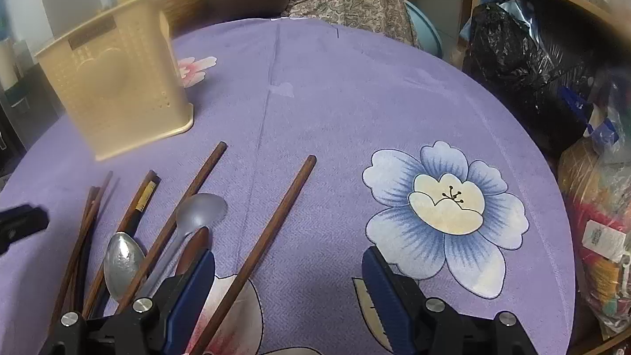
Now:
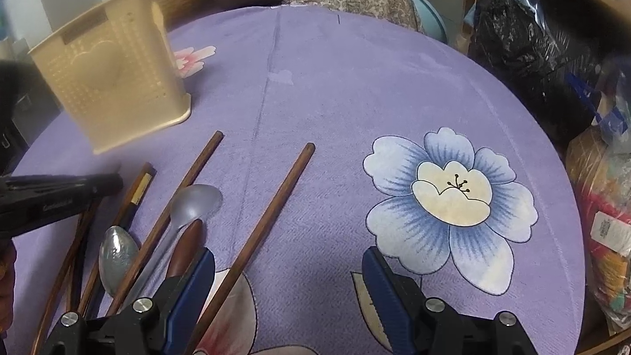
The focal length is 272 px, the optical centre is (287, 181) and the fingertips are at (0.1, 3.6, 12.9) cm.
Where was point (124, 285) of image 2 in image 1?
[130, 291]
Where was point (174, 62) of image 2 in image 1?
[178, 72]
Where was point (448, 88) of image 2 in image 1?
[443, 103]
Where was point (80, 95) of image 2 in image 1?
[85, 101]
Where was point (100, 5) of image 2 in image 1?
[109, 11]
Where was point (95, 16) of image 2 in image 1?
[103, 22]
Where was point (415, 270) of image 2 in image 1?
[412, 275]
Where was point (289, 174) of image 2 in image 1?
[292, 185]
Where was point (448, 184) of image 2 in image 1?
[443, 195]
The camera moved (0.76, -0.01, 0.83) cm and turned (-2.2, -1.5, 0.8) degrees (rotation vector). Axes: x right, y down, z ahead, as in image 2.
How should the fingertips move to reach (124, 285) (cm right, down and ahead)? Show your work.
Match in image 1: (130, 291)
Lens distortion: too large to triangulate
Depth by eye ≈ 14.8 cm
Right of the camera ≈ -10.9 cm
Down from the camera ≈ 7.0 cm
From the fingertips = (right, down, depth) - fingertips = (-10.9, 7.0, 14.8) - (0.1, 3.6, 12.9) = (-11.0, 3.4, 1.9) cm
Between the fingers? no
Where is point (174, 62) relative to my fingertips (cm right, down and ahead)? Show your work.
Match in image 1: (178, 72)
Lens distortion: too large to triangulate
Depth by eye ≈ 25.6 cm
Right of the camera ≈ -12.3 cm
Down from the camera ≈ -12.9 cm
From the fingertips = (right, down, depth) - fingertips = (-12.3, -12.9, 25.6) - (0.1, 3.6, 12.9) = (-12.4, -16.5, 12.7) cm
Between the fingers? no
